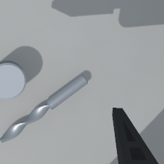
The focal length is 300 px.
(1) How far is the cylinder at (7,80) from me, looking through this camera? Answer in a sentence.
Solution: I'd estimate 23.6 cm.
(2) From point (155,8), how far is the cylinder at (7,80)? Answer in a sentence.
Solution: They're about 15.3 cm apart.
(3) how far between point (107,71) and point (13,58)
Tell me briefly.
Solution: About 8.5 cm apart.
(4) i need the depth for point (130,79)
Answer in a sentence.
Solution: I'd say 28.8 cm.
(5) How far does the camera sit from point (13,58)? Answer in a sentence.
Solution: I'd estimate 25.9 cm.
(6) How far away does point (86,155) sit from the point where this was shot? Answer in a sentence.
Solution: I'd say 28.8 cm.
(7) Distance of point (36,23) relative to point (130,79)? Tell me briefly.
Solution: Close to 10.2 cm.
